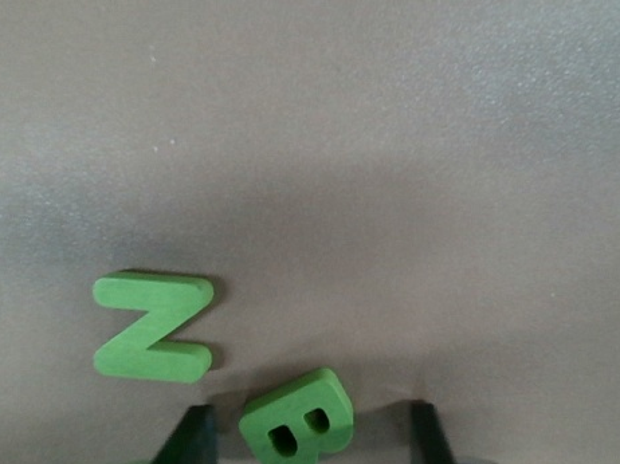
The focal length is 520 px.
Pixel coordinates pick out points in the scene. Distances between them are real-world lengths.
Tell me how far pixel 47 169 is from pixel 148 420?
8.0cm

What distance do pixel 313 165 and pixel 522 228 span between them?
2.39 inches

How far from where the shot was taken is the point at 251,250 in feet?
0.490

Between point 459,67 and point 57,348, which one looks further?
point 57,348

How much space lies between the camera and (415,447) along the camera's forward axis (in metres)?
0.139

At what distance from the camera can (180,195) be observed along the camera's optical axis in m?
0.149

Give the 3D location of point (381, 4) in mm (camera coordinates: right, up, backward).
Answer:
(19, 60, -136)

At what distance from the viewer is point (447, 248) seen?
143mm

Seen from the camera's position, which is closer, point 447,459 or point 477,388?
point 447,459

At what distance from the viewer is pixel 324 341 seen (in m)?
0.151

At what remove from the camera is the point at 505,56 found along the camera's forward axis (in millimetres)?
135

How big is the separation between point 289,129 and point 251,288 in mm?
47

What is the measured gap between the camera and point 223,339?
0.506ft

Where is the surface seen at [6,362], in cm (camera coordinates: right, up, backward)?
(-9.2, -4.0, -16.2)

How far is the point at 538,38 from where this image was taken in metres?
0.133

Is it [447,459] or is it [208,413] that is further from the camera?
[208,413]

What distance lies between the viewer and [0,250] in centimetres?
15.8

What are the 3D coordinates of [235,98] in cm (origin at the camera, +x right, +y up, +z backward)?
(-2.0, 3.6, -14.4)

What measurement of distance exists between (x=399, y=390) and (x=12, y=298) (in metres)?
0.118

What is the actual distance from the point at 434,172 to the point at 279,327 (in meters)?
0.063

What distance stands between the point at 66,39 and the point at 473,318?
0.450 feet
